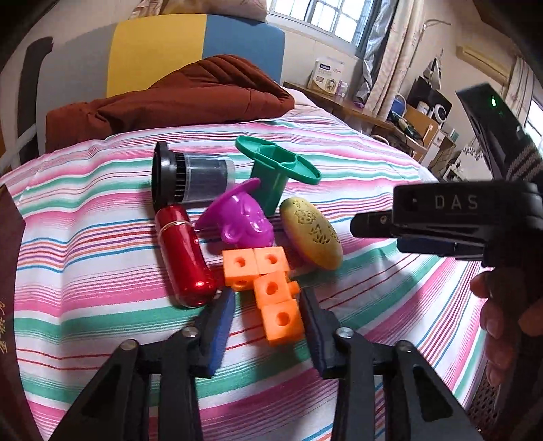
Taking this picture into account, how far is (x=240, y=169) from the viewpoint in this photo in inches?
9.11

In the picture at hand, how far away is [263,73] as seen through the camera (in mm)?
352

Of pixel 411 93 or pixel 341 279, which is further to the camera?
pixel 411 93

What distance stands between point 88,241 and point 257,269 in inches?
5.35

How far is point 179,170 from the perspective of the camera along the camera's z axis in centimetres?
13.7

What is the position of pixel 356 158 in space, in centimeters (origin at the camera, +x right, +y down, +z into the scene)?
(17.3, -15.0, 35.5)

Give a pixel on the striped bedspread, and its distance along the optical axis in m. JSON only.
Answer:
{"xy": [101, 237], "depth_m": 0.125}

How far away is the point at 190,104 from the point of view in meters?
0.269

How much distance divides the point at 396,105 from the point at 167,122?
6.356ft

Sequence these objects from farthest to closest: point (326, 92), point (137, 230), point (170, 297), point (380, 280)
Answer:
point (326, 92), point (380, 280), point (137, 230), point (170, 297)

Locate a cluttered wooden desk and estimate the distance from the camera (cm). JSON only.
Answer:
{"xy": [370, 120], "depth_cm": 87.0}

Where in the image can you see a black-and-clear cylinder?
(193, 176)

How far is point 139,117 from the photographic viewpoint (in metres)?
0.249

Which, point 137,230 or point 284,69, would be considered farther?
point 284,69

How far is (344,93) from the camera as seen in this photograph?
1.143 metres

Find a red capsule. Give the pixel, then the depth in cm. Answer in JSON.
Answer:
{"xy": [185, 257], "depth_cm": 11.1}

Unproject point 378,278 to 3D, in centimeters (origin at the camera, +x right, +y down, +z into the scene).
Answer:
(9.9, 3.8, 16.4)

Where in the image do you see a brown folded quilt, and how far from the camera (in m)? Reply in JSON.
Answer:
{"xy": [190, 95], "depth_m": 0.265}

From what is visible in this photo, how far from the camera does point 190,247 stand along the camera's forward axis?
117 mm

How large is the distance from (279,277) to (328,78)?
1.199 m

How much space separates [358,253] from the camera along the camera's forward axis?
0.181 metres

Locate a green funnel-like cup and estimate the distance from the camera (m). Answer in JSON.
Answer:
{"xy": [278, 169], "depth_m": 0.141}

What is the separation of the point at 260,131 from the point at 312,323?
0.327 meters
